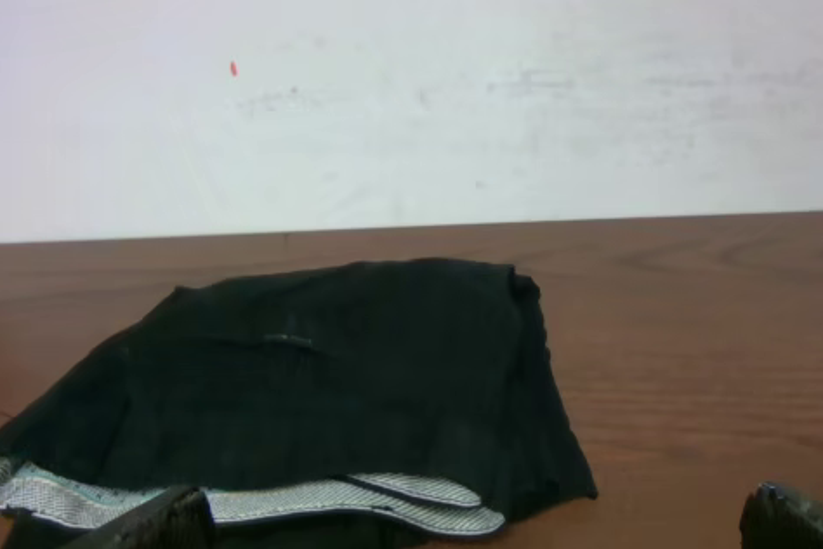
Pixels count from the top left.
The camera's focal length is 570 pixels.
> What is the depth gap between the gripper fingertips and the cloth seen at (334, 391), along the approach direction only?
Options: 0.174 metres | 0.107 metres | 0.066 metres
0.174 metres
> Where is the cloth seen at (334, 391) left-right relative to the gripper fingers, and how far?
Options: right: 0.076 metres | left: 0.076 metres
left: 0.076 metres
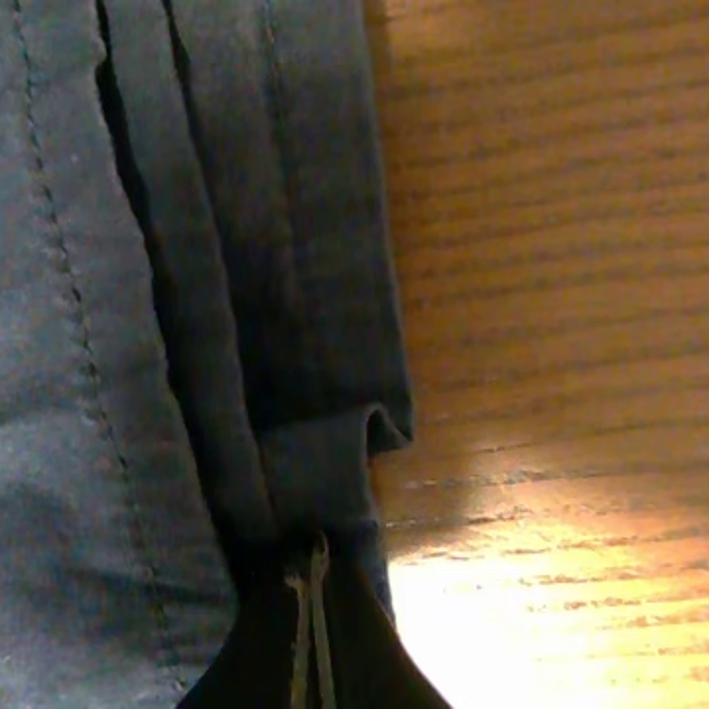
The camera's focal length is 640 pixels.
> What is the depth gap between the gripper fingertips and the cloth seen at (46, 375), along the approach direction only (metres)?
0.010 metres
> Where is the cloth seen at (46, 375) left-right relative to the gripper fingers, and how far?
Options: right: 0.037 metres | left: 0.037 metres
left: 0.037 metres
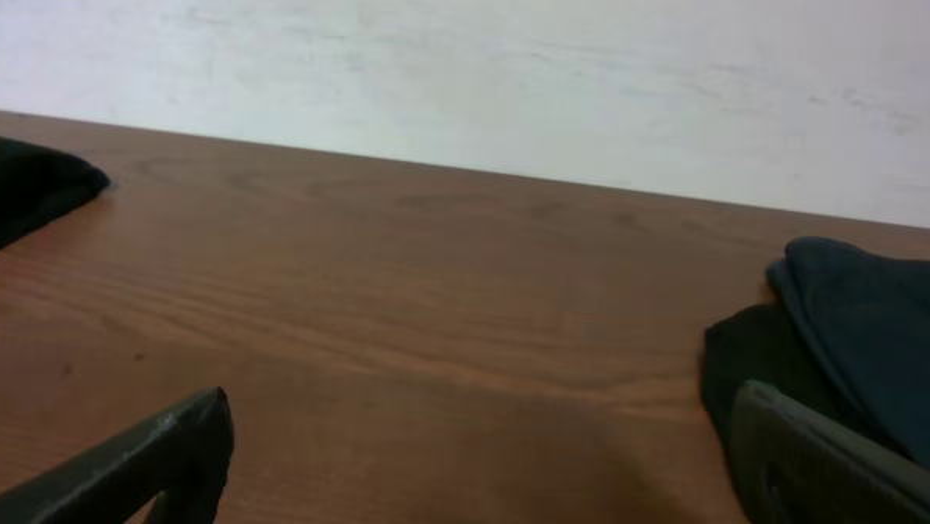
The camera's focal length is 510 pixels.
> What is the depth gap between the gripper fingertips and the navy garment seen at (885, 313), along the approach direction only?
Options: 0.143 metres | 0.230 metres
0.230 metres
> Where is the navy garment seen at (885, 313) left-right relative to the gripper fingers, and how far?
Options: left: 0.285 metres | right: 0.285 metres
right: 0.285 metres
